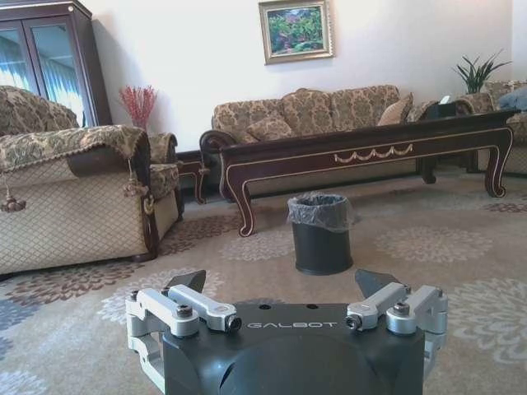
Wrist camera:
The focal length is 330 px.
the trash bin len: 0.331 m
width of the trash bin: 0.204 m
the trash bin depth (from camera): 1.143 m
